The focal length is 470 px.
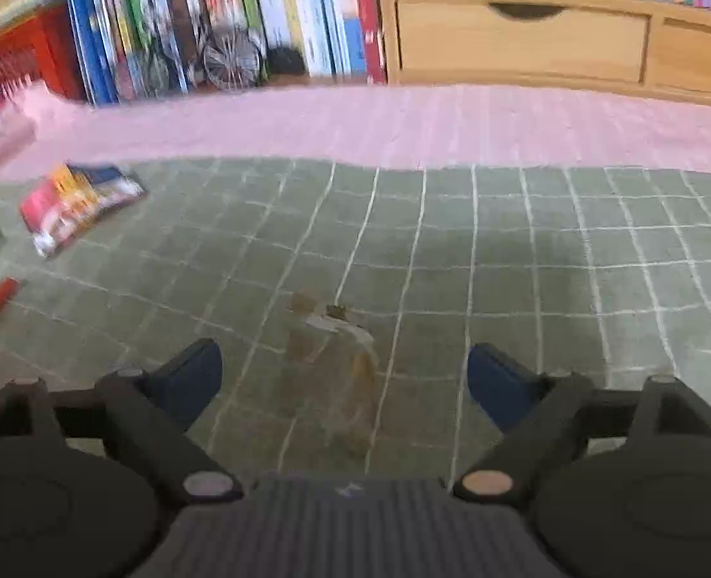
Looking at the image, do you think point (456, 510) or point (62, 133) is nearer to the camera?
point (456, 510)

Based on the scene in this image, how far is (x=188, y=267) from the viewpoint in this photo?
0.25 m

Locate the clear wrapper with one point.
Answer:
[338,362]

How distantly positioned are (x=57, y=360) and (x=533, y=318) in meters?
0.23

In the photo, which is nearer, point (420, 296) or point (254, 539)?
point (254, 539)

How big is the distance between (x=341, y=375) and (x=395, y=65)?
332 millimetres

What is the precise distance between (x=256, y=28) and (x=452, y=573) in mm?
506

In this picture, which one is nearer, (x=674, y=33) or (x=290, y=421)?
(x=290, y=421)

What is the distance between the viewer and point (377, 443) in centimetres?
16.7

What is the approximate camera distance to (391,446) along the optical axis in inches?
6.50

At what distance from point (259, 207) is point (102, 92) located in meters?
0.35

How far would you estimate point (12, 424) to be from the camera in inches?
2.80

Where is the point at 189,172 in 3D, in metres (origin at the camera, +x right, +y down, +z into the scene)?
(-0.119, -0.082, 0.324)

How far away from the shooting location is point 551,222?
23.9 cm

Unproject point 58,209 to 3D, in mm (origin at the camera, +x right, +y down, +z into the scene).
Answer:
(-196, -47, 270)

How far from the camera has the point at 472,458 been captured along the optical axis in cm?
15.7

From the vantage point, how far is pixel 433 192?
272mm

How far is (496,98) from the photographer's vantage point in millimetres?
363
